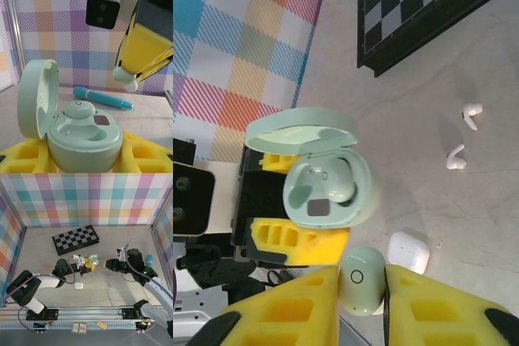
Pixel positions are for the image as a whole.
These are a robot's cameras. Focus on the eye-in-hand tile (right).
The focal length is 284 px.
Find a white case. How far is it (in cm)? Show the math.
Location: (409, 252)
Edge pixels: (389, 244), (428, 258)
Span in the image = sqrt((428 - 389)**2 + (258 - 244)**2) = 41 px
True span ~ 5.4 cm
Depth = focal length * true span / span in the image = 284 * 5.4 / 41 = 37.4 cm
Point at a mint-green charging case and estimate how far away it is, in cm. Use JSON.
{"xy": [328, 187], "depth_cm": 13.2}
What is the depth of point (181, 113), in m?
0.648
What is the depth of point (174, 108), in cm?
63.9
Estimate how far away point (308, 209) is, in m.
0.146
